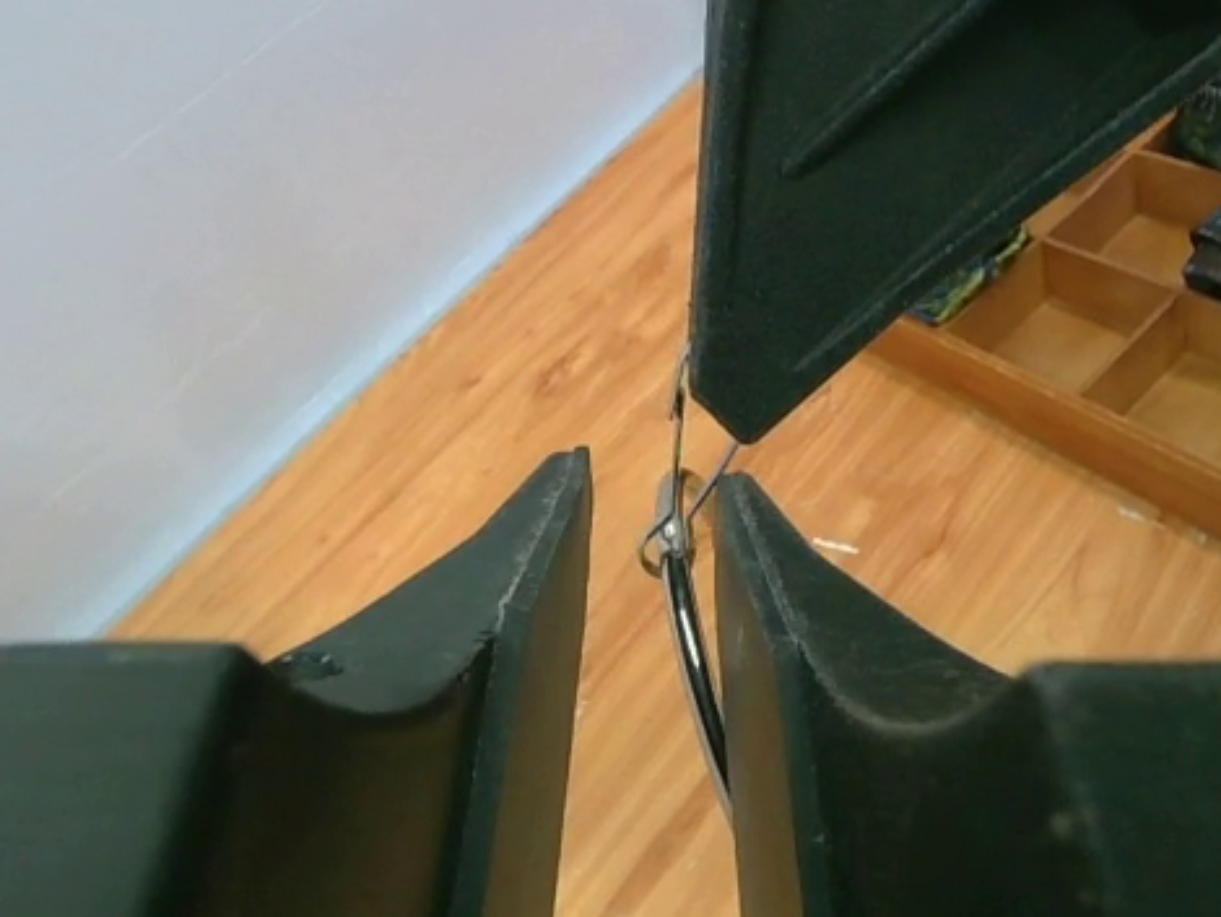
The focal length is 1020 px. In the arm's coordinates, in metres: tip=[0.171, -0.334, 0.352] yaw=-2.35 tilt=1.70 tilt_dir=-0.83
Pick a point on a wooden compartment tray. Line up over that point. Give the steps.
Wooden compartment tray: at (1214, 409)
Spot straight below the gripper: below the image
Offset right in the image ≈ 0.172 m
Offset up in the image ≈ 0.263 m
Image right, in the arm's axes = (cos(yaw), sin(yaw)) = (cos(-2.35), sin(-2.35)) = (-0.703, -0.711)
Image up, in the arm's axes = (-sin(yaw), cos(yaw)) = (0.711, -0.703)
Move = offset right × image right + offset up × image up = 0.172 × (-0.703, -0.711) + 0.263 × (0.711, -0.703) = (0.066, -0.307) m
Target = tip + move = (0.171, -0.334) + (0.066, -0.307) = (0.237, -0.641) m
Length of the move = √(0.066² + (-0.307)²) = 0.314 m
Lined up already (within 0.02 m)? 0.314 ≥ 0.02, so no
